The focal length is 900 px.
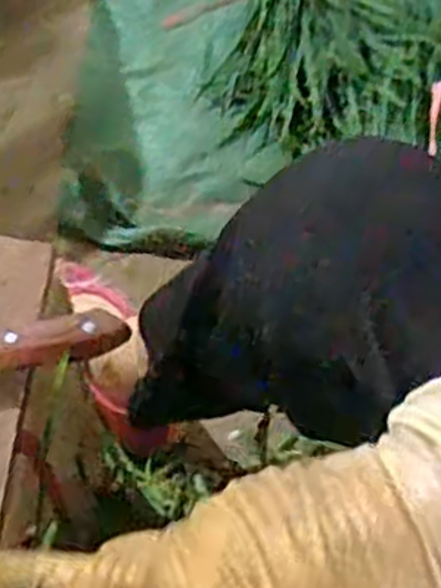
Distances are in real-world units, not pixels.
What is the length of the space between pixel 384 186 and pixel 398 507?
0.250 m

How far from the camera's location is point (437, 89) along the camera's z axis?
105.0 centimetres

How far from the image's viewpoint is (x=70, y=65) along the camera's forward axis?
1.158 m

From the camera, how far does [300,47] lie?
111.3cm

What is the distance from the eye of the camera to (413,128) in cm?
105.4

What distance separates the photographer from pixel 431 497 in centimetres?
27.8

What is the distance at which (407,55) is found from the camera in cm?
109.1

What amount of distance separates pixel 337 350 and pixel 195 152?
1.934 feet

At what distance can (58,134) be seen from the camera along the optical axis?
3.734ft

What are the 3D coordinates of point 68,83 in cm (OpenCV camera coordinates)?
(-19.8, -27.6, 114.5)

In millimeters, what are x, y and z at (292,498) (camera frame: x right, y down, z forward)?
(22, 64, 294)

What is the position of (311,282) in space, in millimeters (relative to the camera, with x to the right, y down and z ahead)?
(52, -8, 534)

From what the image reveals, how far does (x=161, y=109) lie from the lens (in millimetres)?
1141

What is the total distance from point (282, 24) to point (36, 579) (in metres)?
0.983

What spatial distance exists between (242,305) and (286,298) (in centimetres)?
2.7

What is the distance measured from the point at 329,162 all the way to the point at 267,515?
9.97 inches

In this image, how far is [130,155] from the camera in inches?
43.11
